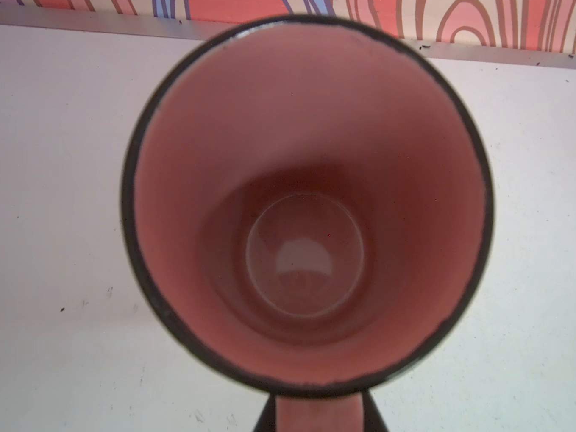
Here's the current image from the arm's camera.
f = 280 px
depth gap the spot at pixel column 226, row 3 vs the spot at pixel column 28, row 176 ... 5 cm
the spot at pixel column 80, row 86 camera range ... 23 cm
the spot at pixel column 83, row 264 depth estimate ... 19 cm
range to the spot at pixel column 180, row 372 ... 17 cm
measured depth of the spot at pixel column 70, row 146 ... 21 cm
